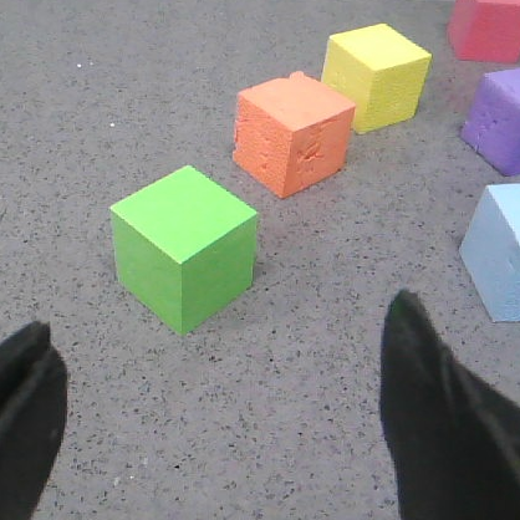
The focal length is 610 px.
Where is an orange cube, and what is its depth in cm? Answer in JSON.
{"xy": [292, 121], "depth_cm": 41.6}
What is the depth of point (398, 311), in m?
0.111
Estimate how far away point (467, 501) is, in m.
0.085
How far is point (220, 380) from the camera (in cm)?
33.6
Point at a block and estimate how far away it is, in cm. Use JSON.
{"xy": [182, 233], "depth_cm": 33.0}
